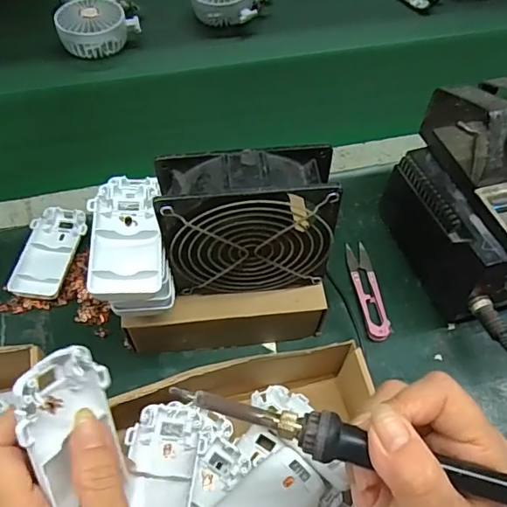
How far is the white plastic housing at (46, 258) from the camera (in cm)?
45.9
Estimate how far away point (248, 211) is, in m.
0.333
